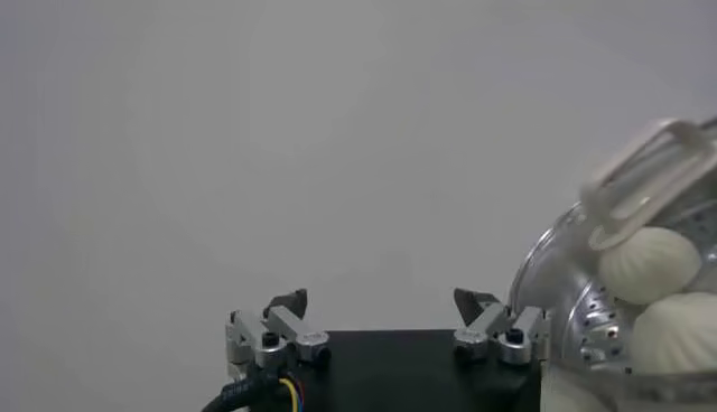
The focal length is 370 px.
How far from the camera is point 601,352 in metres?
0.316

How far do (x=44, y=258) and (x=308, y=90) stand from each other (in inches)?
19.78

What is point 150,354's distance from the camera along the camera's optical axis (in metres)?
0.590

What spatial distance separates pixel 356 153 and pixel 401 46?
18.6 cm

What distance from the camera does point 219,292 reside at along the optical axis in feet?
1.935

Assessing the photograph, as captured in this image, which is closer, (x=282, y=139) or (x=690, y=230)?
(x=690, y=230)

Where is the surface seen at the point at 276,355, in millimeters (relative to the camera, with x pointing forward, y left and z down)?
(150, 35, 60)

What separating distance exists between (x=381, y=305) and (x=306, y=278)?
0.129 m

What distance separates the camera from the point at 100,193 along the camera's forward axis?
0.584 meters

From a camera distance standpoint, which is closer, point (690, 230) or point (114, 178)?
point (690, 230)

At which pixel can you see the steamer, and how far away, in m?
(583, 326), 0.347 m

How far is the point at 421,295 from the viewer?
23.47 inches

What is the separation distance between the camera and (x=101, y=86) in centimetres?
58.1

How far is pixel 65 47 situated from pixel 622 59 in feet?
2.936

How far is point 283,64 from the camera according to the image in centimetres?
58.5

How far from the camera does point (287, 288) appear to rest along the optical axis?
59.1 cm

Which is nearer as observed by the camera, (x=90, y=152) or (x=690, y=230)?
(x=690, y=230)

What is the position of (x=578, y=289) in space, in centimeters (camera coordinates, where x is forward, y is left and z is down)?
(37.2, -22.1, 8.1)
